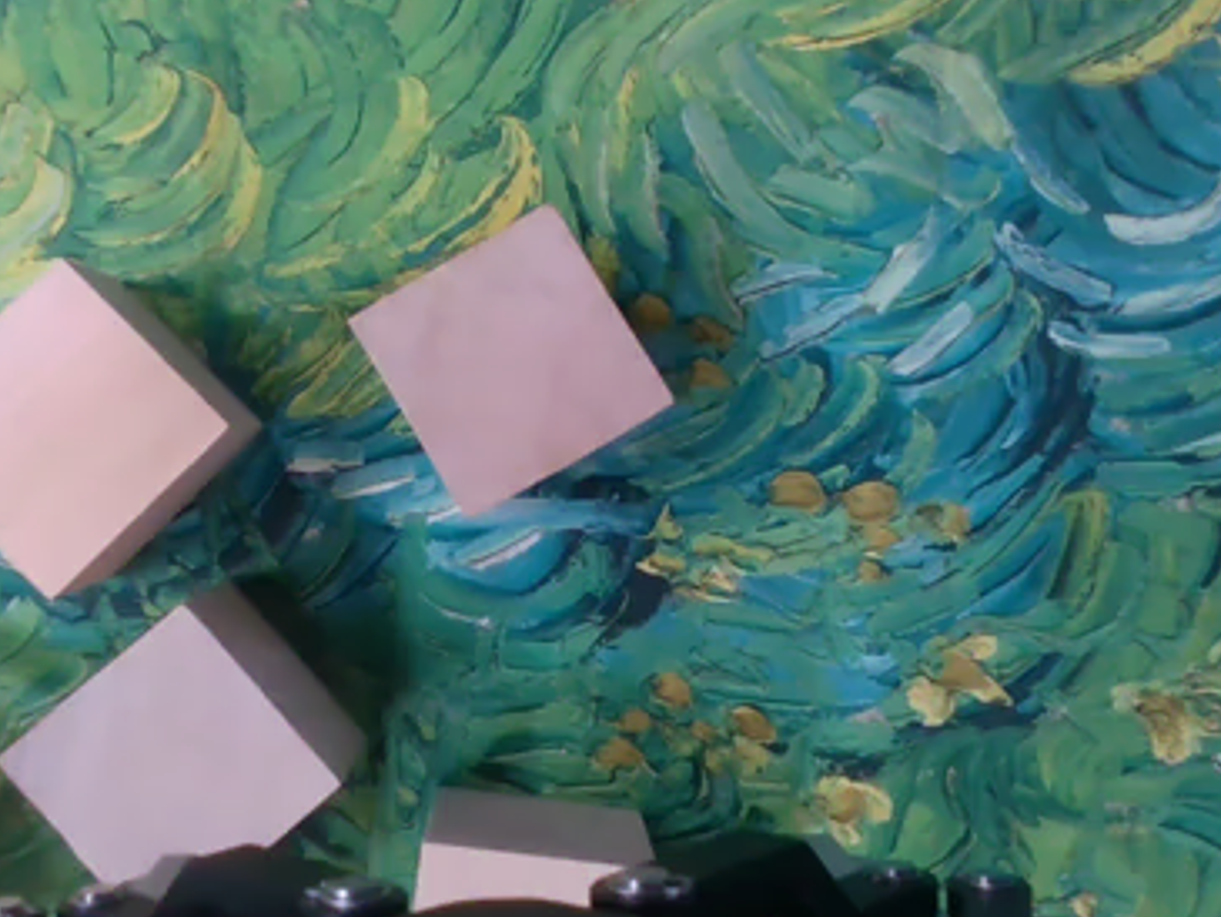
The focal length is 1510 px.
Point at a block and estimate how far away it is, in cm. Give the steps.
Pixel: (503, 346)
Edges: (452, 261), (571, 462)
Apparent size = √((571 - 452)² + (462 - 261)²) = 234 px
Actual size ≈ 5.6 cm
Distance = focal length · actual size / apparent size = 1510 · 5.6 / 234 = 36.1 cm
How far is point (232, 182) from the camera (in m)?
0.420
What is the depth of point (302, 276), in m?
0.419
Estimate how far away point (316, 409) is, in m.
0.419
